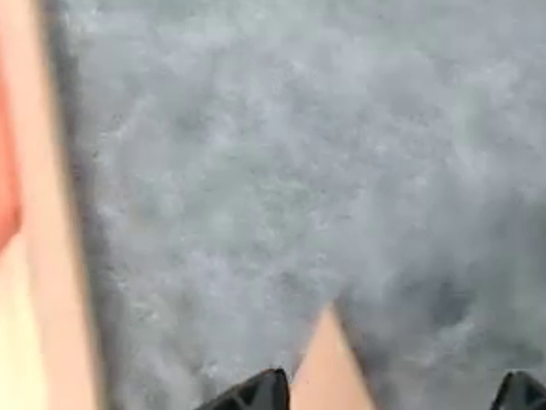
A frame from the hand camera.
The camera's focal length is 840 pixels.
1. Can you estimate how far point <105, 367> is from point <21, 135> in mm? No need to be exact. Tell me briefly.
About 55 mm apart.
2. Can you estimate how far point <404, 109> is from point <171, 30> in mm? No need to be exact. Tell me briefly.
About 59 mm apart.
3. Can you estimate how far point <148, 199> is from point <187, 339> in mm? No need to be exact. Tell me briefly.
About 34 mm apart.
4. Where along the depth axis is point <21, 135>, counting from the camera in mm? No need to be exact. Tell me briefly.
It's 197 mm away.
